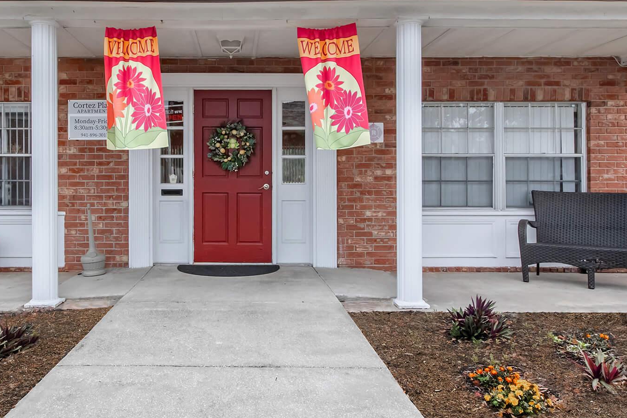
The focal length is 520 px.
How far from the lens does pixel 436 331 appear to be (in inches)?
175

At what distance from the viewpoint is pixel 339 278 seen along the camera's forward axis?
615cm

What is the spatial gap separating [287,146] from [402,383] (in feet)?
13.0

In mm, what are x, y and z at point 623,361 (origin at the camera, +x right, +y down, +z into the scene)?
(2026, 1010, 3952)

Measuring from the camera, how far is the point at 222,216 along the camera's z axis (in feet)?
21.9

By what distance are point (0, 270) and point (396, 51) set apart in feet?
17.7

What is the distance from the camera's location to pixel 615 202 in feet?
21.4

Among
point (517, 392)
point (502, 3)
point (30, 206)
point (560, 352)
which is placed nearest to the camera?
point (517, 392)

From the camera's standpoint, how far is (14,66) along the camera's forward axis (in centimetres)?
609

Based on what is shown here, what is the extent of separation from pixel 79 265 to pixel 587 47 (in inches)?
265

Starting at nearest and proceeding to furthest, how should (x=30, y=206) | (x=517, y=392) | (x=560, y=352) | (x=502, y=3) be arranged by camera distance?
(x=517, y=392) < (x=560, y=352) < (x=502, y=3) < (x=30, y=206)

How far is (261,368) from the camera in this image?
136 inches

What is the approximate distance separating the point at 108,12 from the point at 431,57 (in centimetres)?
419

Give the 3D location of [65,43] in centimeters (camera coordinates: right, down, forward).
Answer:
(-276, -185, 536)

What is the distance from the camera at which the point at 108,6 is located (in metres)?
4.37

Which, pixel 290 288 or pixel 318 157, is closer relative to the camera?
pixel 290 288

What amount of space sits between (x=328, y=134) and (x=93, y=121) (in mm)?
3286

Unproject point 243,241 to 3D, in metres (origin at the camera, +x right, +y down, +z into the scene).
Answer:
(-0.94, 0.41, 6.74)

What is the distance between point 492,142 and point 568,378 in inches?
169

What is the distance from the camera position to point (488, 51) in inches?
265

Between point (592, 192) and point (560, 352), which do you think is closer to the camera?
point (560, 352)

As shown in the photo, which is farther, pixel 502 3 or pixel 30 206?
pixel 30 206

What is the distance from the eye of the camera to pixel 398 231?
16.9 ft
